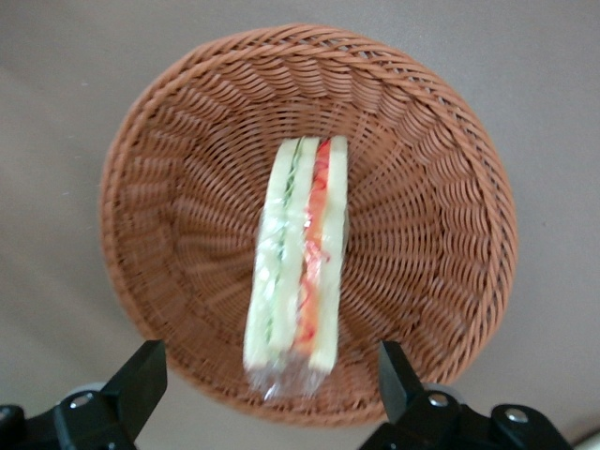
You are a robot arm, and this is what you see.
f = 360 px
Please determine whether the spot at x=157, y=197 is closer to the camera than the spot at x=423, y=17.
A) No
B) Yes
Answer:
A)
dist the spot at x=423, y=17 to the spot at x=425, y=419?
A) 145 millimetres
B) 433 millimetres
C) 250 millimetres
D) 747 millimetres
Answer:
C)
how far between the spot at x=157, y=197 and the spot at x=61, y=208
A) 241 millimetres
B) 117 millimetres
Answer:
B)
